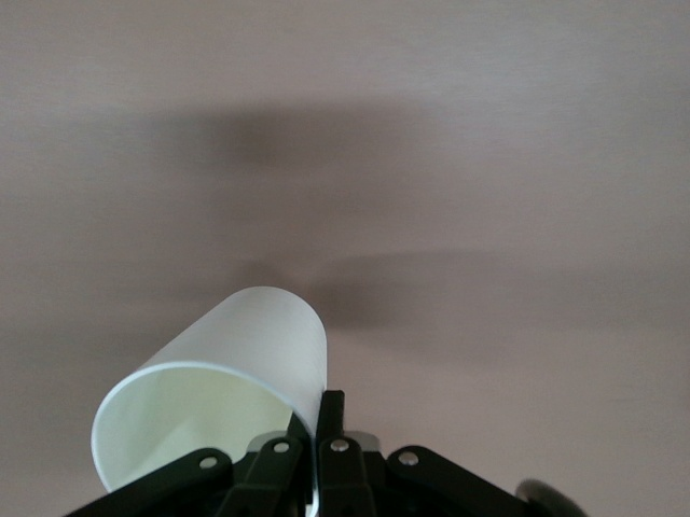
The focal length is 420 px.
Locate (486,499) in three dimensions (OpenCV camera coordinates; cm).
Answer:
(3.1, 5.4, 9.3)

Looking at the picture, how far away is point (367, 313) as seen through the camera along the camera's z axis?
252 millimetres

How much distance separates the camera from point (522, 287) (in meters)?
0.239

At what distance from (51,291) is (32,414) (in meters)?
0.104

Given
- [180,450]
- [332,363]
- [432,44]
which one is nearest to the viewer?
[180,450]

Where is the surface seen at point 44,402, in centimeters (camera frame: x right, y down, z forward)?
(-21.5, 10.1, 29.4)

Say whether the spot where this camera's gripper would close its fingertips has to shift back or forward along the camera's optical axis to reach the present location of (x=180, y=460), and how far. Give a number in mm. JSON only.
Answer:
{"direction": "back", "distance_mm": 53}

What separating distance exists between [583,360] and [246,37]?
26.3 centimetres

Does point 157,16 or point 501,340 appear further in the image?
point 501,340

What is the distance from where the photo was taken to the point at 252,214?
238 mm

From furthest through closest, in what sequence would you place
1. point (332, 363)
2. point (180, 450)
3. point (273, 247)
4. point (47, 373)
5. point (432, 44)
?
point (47, 373) → point (332, 363) → point (273, 247) → point (432, 44) → point (180, 450)

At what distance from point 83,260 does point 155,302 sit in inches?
1.98

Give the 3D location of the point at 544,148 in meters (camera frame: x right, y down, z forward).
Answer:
(0.102, -0.058, 0.214)

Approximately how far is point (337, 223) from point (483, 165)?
8.4 centimetres

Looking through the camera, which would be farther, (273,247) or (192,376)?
(273,247)

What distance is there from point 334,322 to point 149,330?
12.1cm

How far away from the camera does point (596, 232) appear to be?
0.226m

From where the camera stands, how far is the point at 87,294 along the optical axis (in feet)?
0.862

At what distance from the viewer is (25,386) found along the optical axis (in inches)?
11.43

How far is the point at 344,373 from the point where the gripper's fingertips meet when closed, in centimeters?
10.4

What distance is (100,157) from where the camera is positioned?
23.4cm

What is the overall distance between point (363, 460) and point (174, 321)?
0.190m

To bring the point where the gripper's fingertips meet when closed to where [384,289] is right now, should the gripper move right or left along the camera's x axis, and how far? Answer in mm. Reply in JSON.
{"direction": "right", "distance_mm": 32}

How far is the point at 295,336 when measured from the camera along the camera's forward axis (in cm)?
15.8

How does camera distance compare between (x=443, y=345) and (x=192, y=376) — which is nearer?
(x=192, y=376)

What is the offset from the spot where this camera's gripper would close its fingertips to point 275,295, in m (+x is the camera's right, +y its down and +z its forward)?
(-0.022, -0.044, 0.026)

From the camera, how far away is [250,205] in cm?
23.6
